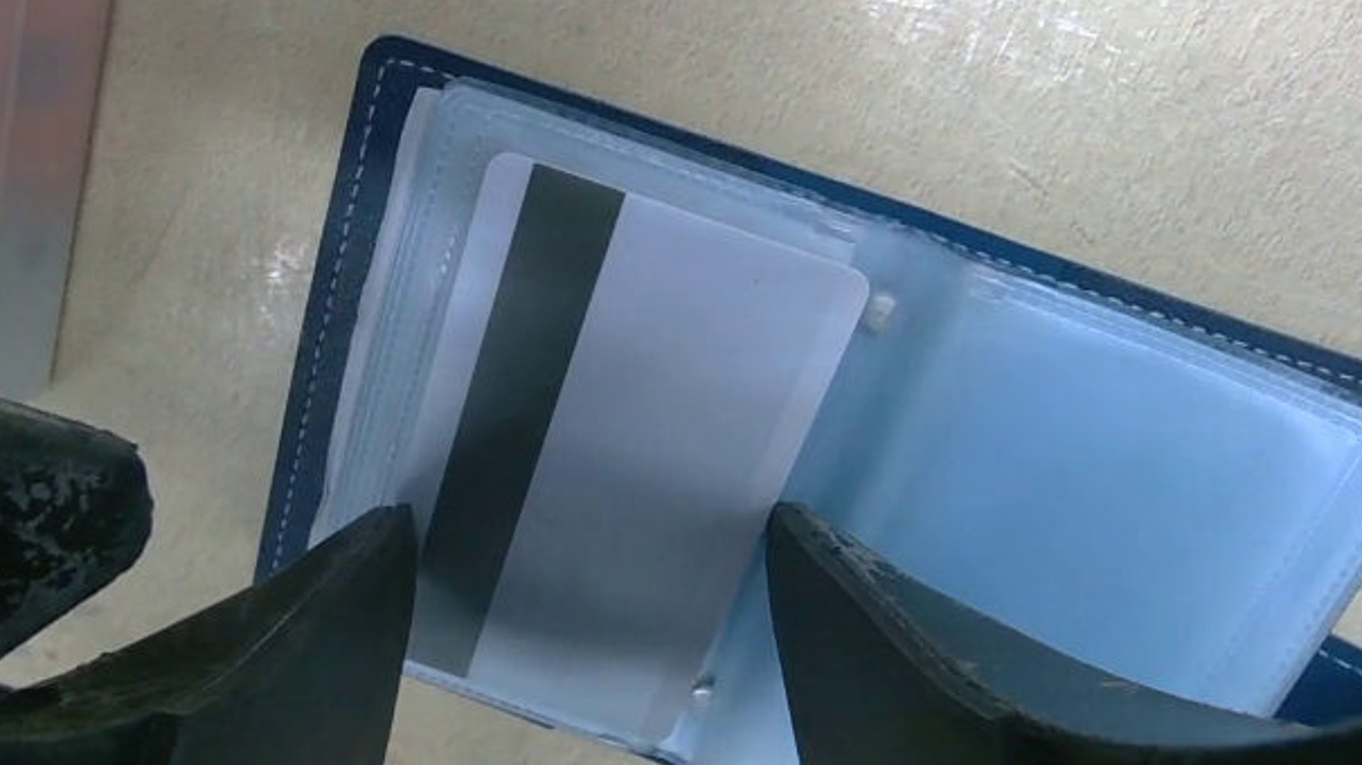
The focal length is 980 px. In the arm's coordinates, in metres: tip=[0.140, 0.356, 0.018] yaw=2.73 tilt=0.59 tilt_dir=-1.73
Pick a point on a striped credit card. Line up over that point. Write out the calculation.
Striped credit card: pixel (649, 327)
Spot straight below the gripper: (586, 537)
Offset right in the image ~ 0.009 m
Offset up in the image ~ 0.034 m
Image right, in the arm's axes = (cos(yaw), sin(yaw)) = (cos(2.73), sin(2.73)) = (-0.916, 0.400)
Image up, in the arm's axes = (-sin(yaw), cos(yaw)) = (-0.400, -0.916)
Move = offset right * image right + offset up * image up = 0.009 * (-0.916, 0.400) + 0.034 * (-0.400, -0.916) = (-0.022, -0.028) m
New position = tip + move = (0.140, 0.356) + (-0.022, -0.028) = (0.118, 0.328) m
Distance to move = sqrt((-0.022)**2 + (-0.028)**2) = 0.036 m
Lined up before moving (within 0.02 m)? 0.036 >= 0.02, so no
